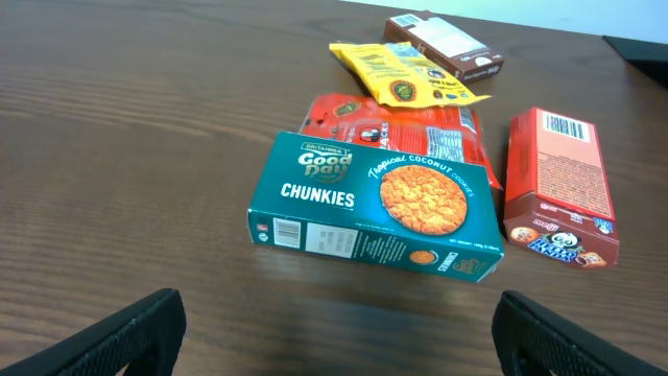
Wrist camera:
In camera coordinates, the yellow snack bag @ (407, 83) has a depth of 335 millimeters.
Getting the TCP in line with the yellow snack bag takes 70 millimeters right and 19 millimeters up.
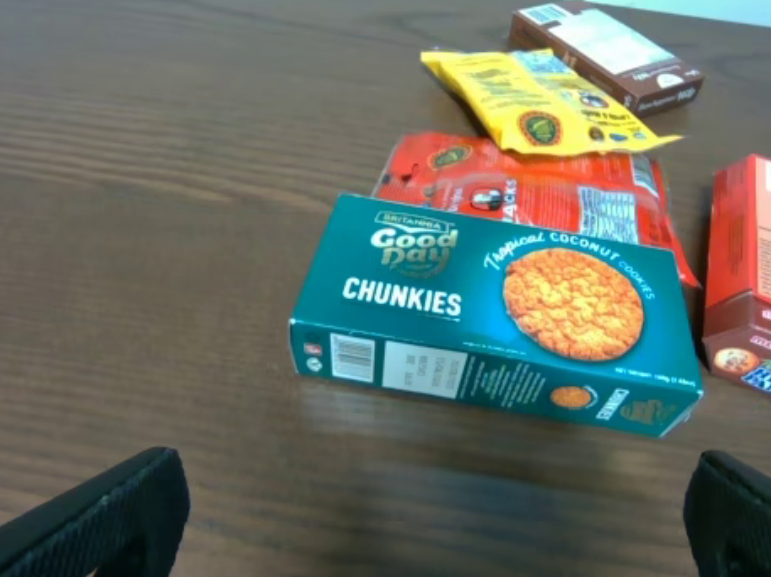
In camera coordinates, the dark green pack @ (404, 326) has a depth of 215 millimeters.
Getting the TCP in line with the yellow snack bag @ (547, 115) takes 70 millimeters right and 19 millimeters up.
